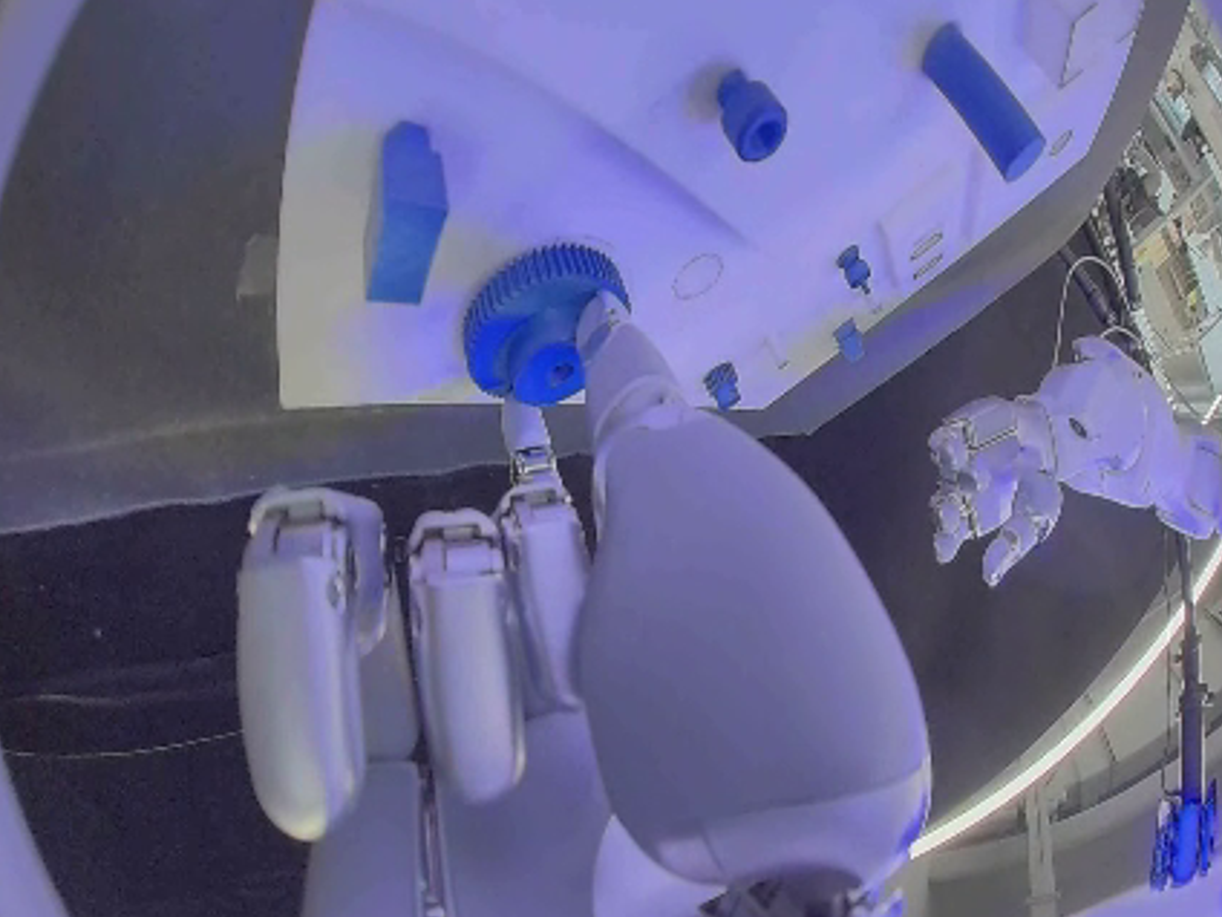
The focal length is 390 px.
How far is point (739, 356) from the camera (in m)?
0.245
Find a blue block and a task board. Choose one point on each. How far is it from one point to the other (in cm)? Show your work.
Blue block: pixel (404, 209), depth: about 5.4 cm
Task board: pixel (678, 38), depth: about 5.9 cm
Offset in the image plane: about 5.8 cm
Depth offset = 5.9 - 5.4 = 0.5 cm
Distance = sqrt(offset in the image plane^2 + depth offset^2) = sqrt(5.8^2 + 0.5^2) = 5.8 cm
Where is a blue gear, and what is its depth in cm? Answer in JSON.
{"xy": [546, 330], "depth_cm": 11.8}
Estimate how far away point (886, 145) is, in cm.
10.3
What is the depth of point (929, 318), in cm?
38.4
